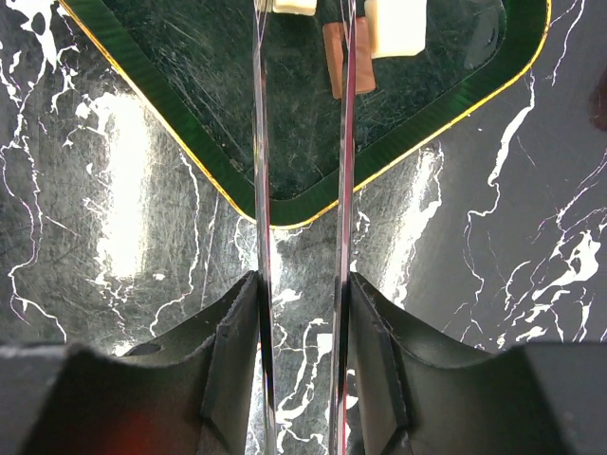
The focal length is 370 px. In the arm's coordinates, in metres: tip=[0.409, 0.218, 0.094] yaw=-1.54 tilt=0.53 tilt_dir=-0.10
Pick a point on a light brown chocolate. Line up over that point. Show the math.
Light brown chocolate: pixel (334, 33)
Spot straight below the gripper: (296, 230)
Offset right in the image ≈ 0.020 m
Offset up in the image ≈ 0.097 m
Image right, in the arm's axes = (cos(yaw), sin(yaw)) = (cos(-1.54), sin(-1.54)) = (0.031, -1.000)
Image up, in the arm's axes = (-sin(yaw), cos(yaw)) = (1.000, 0.031)
Move = offset right × image right + offset up × image up = 0.020 × (0.031, -1.000) + 0.097 × (1.000, 0.031) = (0.098, -0.017) m
Goal = tip + move = (0.409, 0.218) + (0.098, -0.017) = (0.507, 0.201) m
Distance to move = √(0.098² + (-0.017)²) = 0.099 m
Already lined up (within 0.02 m)? 0.099 ≥ 0.02, so no
